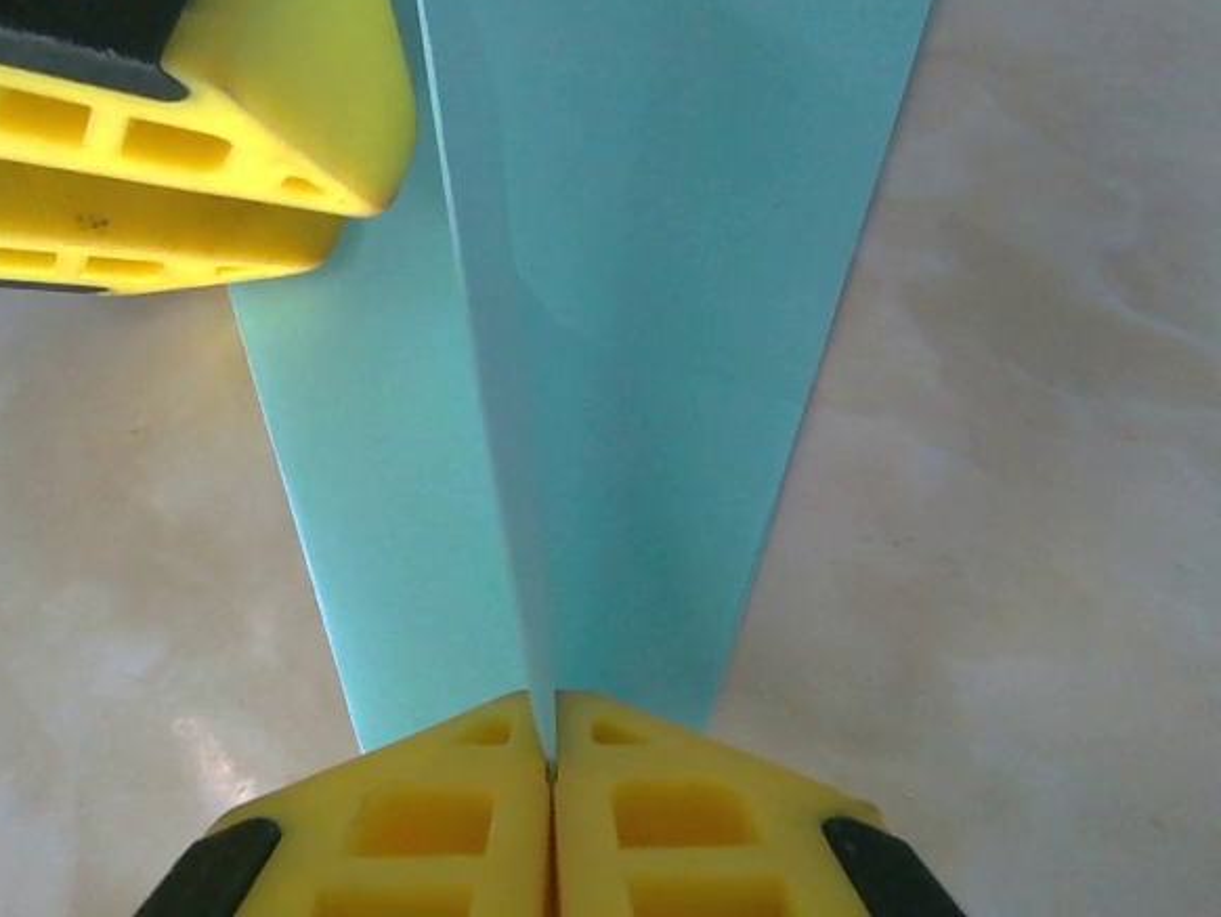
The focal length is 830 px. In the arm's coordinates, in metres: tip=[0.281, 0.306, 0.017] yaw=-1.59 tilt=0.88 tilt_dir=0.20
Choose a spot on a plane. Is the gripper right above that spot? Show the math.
Plane: pixel (678, 286)
Going straight down, the gripper lands at: (569, 736)
Gap right in the picture ≈ 0.017 m
Gap up in the picture ≈ 0.058 m
Picture right, in the arm's axes = (cos(yaw), sin(yaw)) = (cos(-1.59), sin(-1.59)) = (-0.019, -1.000)
Picture up, in the arm's axes = (-sin(yaw), cos(yaw)) = (1.000, -0.019)
Move = gap right * picture right + gap up * picture up = 0.017 * (-0.019, -1.000) + 0.058 * (1.000, -0.019) = (0.058, -0.018) m
New position = tip + move = (0.281, 0.306) + (0.058, -0.018) = (0.339, 0.288) m
Distance to move = sqrt(0.058^2 + (-0.018)^2) = 0.061 m
Lined up (within 0.02 m)? 0.061 >= 0.02, so no
